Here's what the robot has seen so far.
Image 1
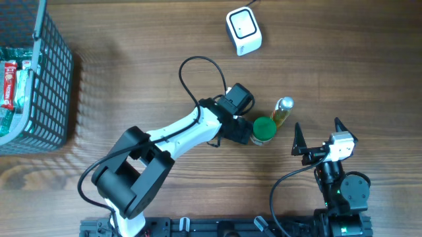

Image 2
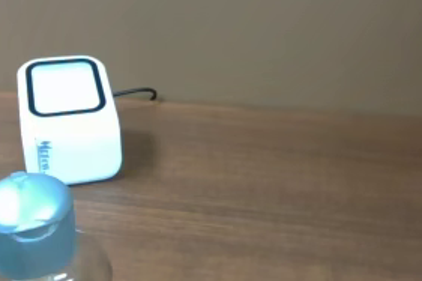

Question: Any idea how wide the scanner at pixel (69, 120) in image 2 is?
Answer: 3.5 in

